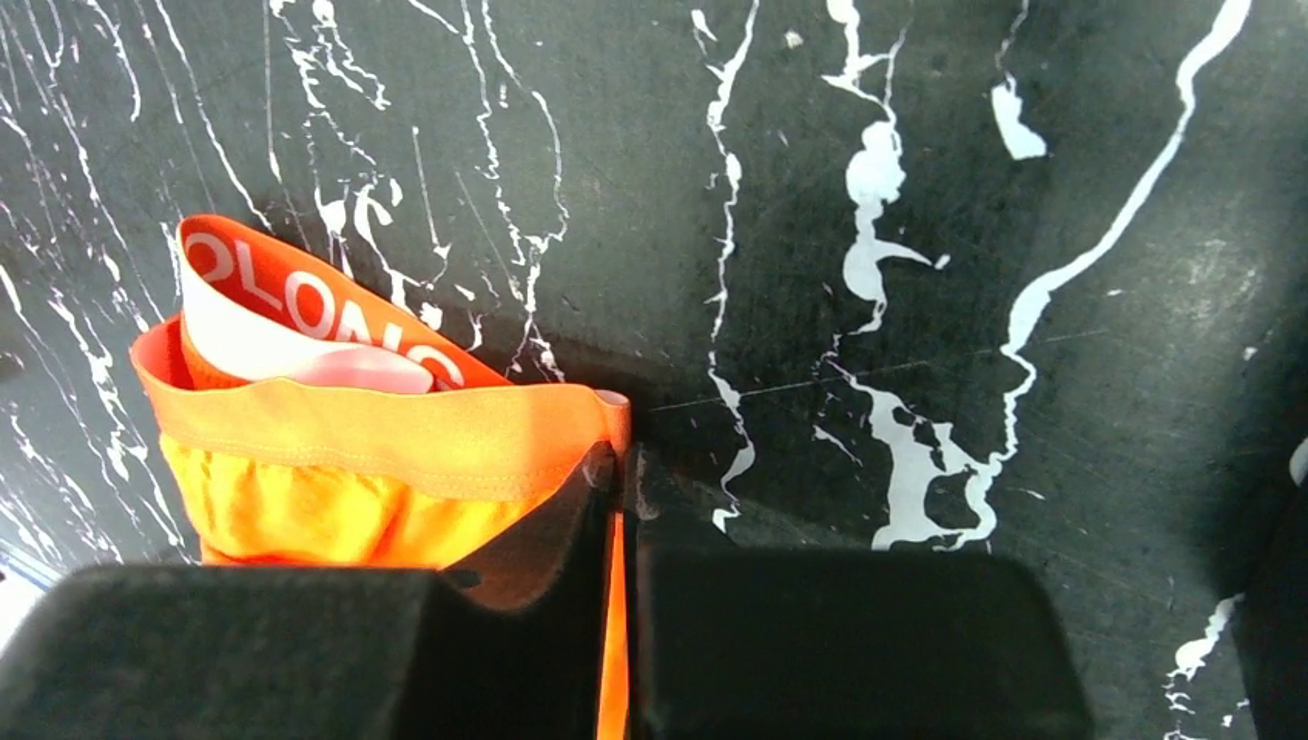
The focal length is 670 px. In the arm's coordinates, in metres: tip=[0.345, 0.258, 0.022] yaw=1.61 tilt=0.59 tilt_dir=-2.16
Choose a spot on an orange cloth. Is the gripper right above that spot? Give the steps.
Orange cloth: pixel (338, 477)
Going straight down, the gripper lands at: (620, 455)
Gap right in the picture ≈ -0.077 m
Gap up in the picture ≈ -0.022 m
Picture right, in the arm's axes = (cos(yaw), sin(yaw)) = (cos(1.61), sin(1.61)) = (-0.039, 0.999)
Picture up, in the arm's axes = (-sin(yaw), cos(yaw)) = (-0.999, -0.039)
Move = gap right × picture right + gap up × picture up = -0.077 × (-0.039, 0.999) + (-0.022) × (-0.999, -0.039) = (0.025, -0.076) m
New position = tip + move = (0.345, 0.258) + (0.025, -0.076) = (0.370, 0.182) m
Length of the move = √(0.025² + (-0.076)²) = 0.080 m
Lined up (within 0.02 m)? 0.080 ≥ 0.02, so no
